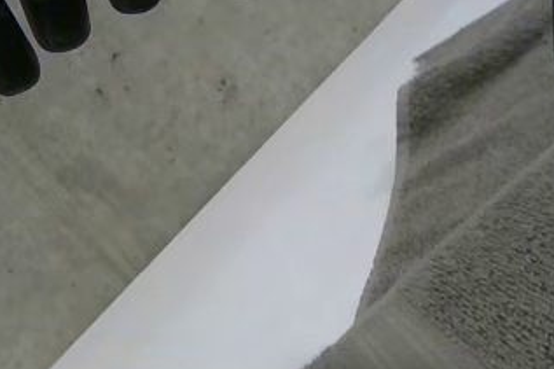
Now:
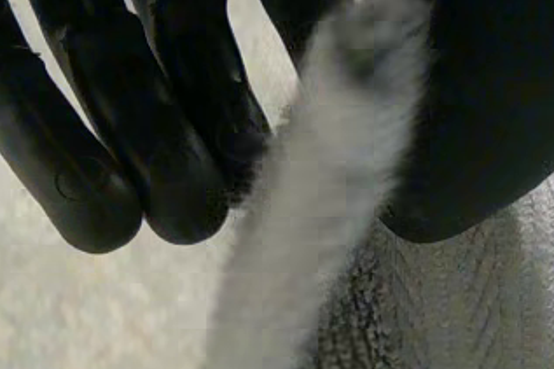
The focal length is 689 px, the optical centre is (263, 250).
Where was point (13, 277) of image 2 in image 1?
out of view
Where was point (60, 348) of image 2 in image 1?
out of view
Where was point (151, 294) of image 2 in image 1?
out of view
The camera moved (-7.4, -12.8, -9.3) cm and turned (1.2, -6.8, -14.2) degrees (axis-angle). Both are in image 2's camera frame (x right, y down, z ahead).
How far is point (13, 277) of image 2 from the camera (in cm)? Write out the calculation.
Same point in image 1: out of view, so can't triangulate
Depth by eye ~ 64.7 cm
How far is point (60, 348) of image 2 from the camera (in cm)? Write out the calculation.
Same point in image 1: out of view, so can't triangulate
Depth by eye ~ 67.1 cm
